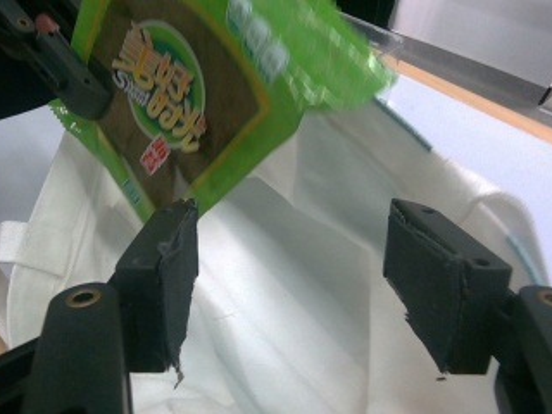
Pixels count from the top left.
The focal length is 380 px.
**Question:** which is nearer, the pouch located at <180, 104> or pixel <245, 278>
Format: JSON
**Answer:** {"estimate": "pouch located at <180, 104>"}

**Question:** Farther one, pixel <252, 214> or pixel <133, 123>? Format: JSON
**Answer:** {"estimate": "pixel <252, 214>"}

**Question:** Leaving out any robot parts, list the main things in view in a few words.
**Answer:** Green snack packet, white fabric bag, pale tabletop

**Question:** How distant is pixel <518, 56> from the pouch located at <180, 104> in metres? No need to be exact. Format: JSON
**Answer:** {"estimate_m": 1.74}

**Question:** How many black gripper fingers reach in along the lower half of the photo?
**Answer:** There are two black gripper fingers in the lower half.

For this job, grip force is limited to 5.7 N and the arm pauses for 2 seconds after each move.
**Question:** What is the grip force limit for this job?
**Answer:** The grip force limit is 5.7 N.

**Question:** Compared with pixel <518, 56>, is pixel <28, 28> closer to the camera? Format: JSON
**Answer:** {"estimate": true}

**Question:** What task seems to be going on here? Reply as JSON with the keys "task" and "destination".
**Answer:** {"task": "moving a snack packet into or out of a bag", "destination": "unclear"}

